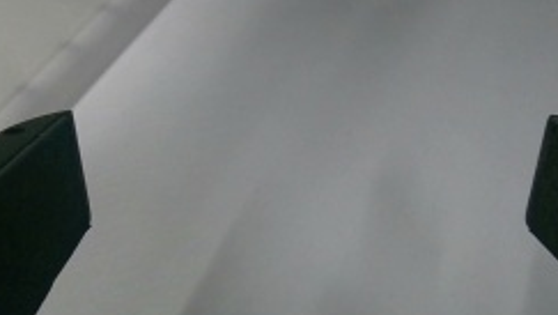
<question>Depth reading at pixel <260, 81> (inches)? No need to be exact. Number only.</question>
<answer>7</answer>
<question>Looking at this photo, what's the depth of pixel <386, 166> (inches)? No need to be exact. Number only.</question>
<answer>6</answer>
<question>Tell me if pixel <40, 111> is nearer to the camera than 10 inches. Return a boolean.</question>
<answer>true</answer>
